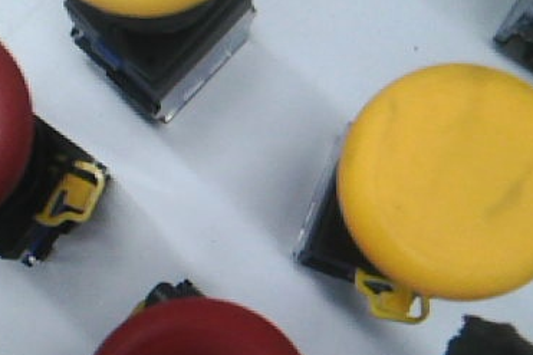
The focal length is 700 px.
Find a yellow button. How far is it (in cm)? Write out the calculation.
Pixel: (460, 163)
Opposite edges: (459, 65), (459, 298)
Span in pixels = 298 - 65 = 233 px
Physical span ≈ 3.7 cm
Distance = focal length × physical span / span in pixels = 700 × 3.7 / 233 = 11.1 cm
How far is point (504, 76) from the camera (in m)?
0.115
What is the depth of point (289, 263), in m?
0.184
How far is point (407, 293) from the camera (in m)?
0.148
